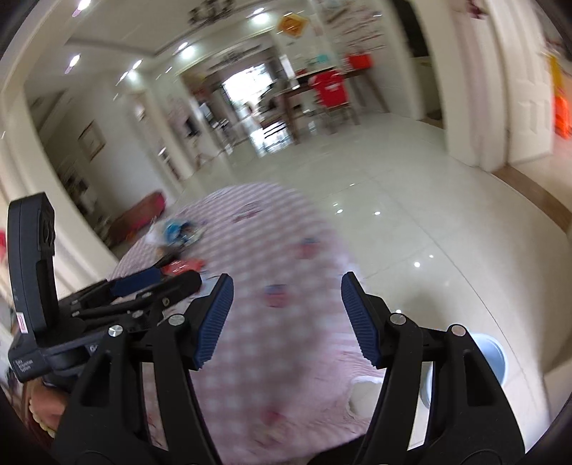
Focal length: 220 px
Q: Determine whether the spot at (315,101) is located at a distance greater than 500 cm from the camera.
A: no
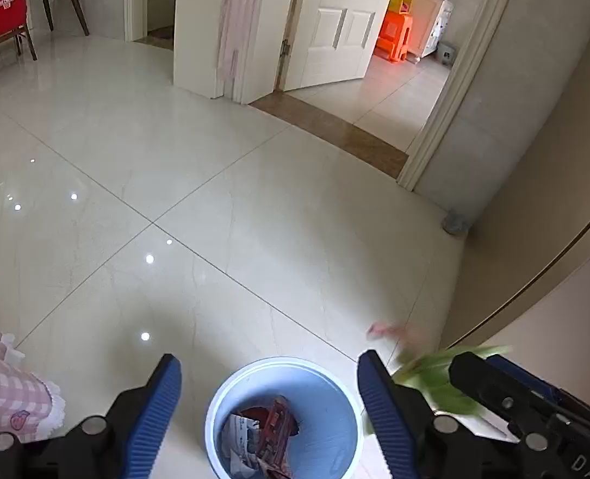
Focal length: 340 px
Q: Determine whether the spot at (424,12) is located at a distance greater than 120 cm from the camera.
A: yes
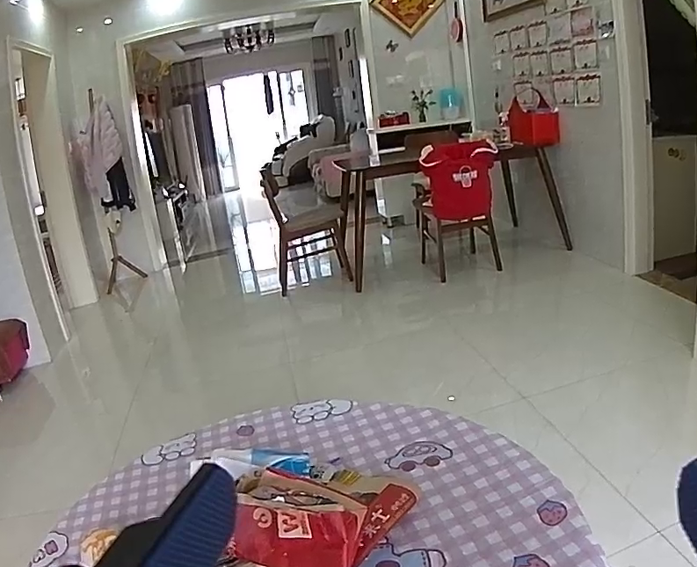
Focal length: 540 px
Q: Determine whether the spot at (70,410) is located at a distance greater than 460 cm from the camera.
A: no
